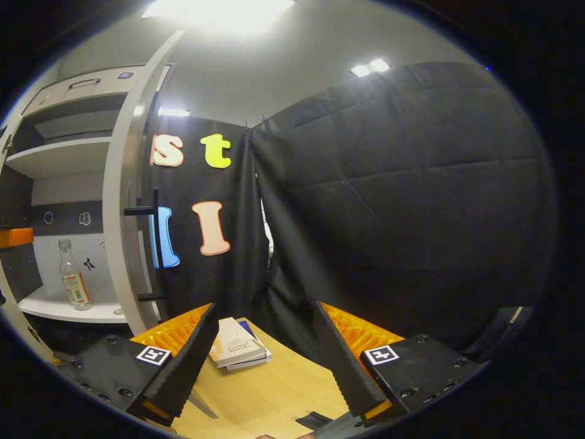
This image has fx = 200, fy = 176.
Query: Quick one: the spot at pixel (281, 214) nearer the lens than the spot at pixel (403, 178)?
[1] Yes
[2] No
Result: [2] No
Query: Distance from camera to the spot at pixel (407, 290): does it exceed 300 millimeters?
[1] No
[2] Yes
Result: [2] Yes
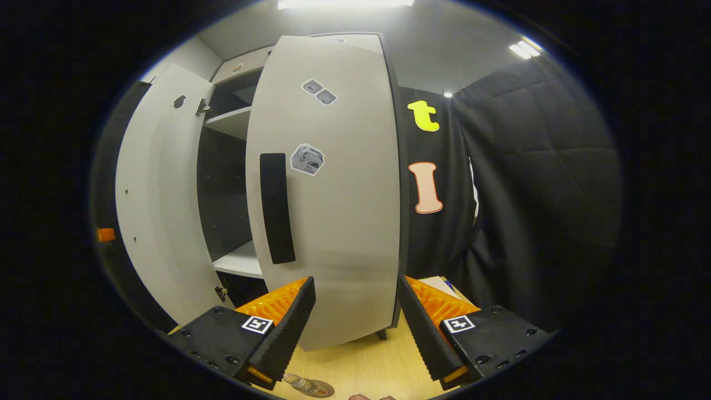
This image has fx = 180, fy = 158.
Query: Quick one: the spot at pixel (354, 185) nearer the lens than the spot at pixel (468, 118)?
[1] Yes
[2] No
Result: [1] Yes
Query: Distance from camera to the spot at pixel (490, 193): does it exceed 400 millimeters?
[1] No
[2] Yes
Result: [2] Yes
